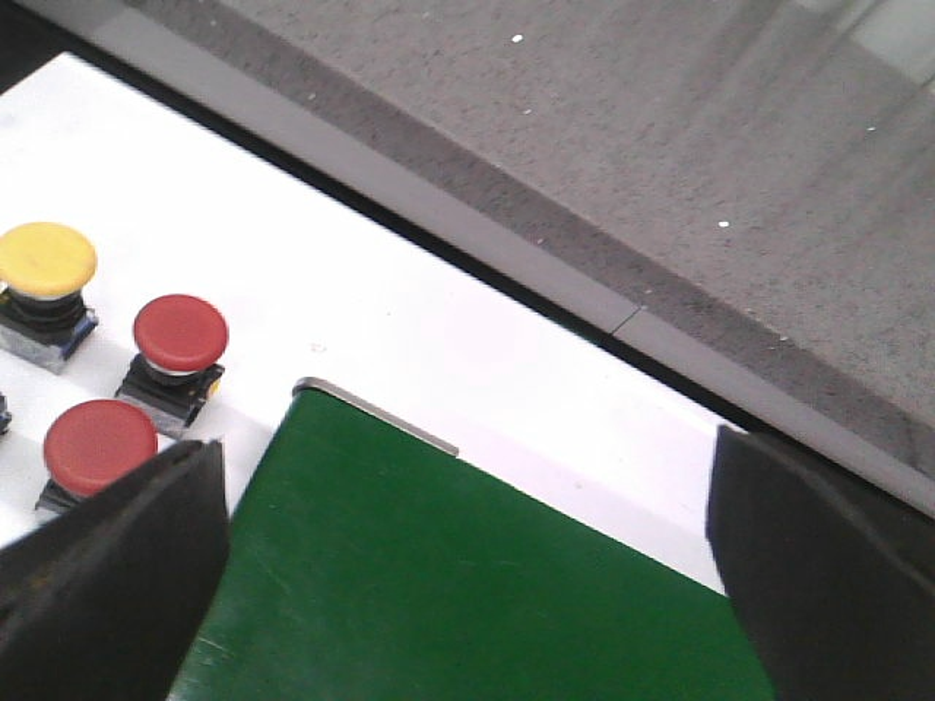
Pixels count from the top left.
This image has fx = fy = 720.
1. sideways + vertical offset from gripper axis to the green conveyor belt
In cm, please.
About 2.7 cm left and 13.3 cm down.
2. How much do the fingers need to go left or right to get in line with the red button @ column 102, row 438? In cm, please.
Something like 13.4 cm left.
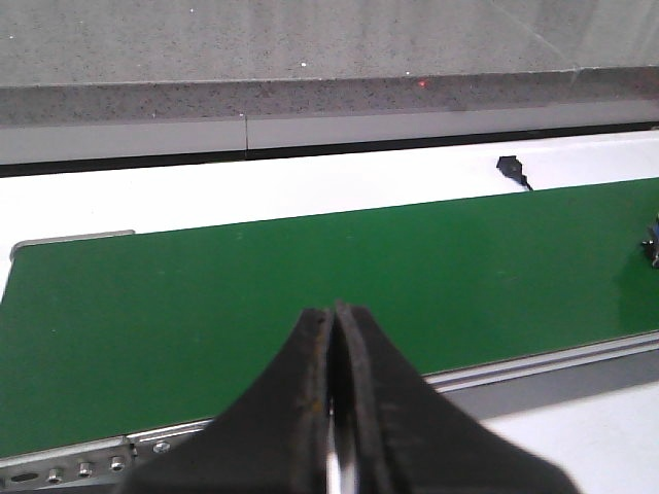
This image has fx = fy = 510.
3. How much do the fingers need to go left or right to get in line with the green conveyor belt? In cm, please.
Something like 11.3 cm left.
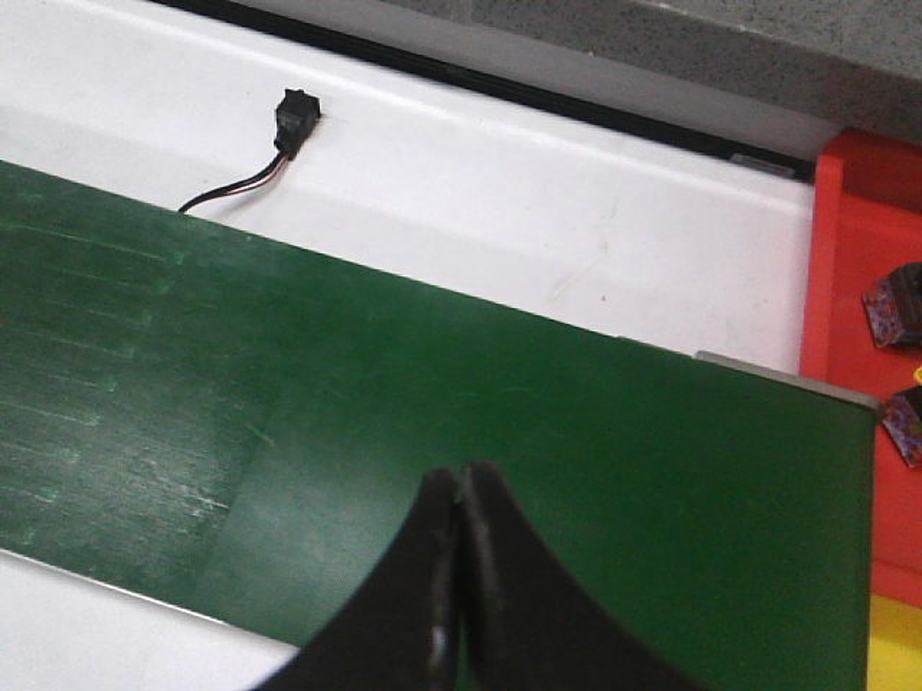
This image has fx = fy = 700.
4. How much do the fingers need to go left or right to get in line with the red plastic tray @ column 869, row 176? In cm, please.
Something like 23.1 cm right.
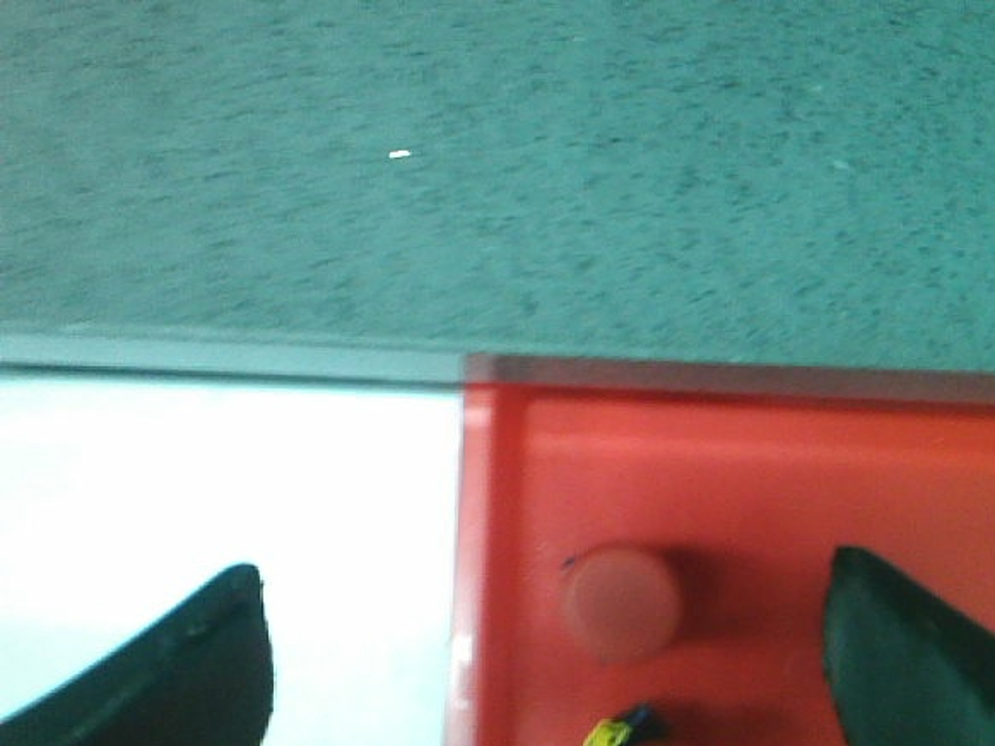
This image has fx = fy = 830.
5. How much do the fingers need to go left or right to get in line with the red tray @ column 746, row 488? In cm, please.
Something like 8.1 cm right.
